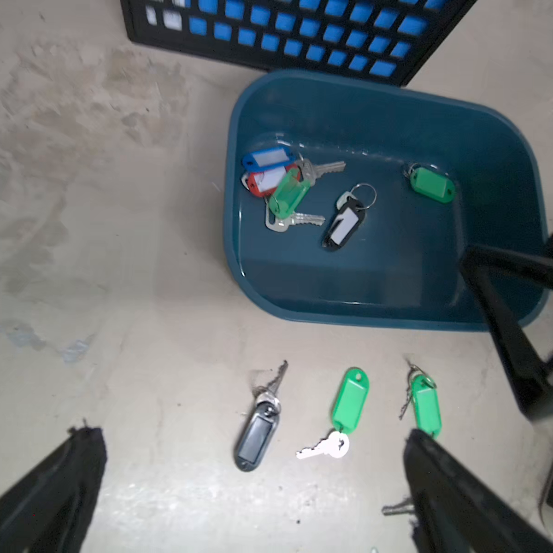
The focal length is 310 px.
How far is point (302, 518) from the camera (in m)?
0.23
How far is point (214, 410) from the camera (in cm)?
23.0
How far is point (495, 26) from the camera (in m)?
0.34
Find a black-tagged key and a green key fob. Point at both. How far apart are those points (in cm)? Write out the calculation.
Black-tagged key: pixel (348, 220), depth ≈ 26.4 cm
Green key fob: pixel (355, 386), depth ≈ 24.8 cm
Gap across the image ≈ 12.7 cm
Depth gap = 26.4 − 24.8 = 1.6 cm
Straight-line distance = √(gap across the image² + depth gap²) = √(12.7² + 1.6²) = 12.8 cm
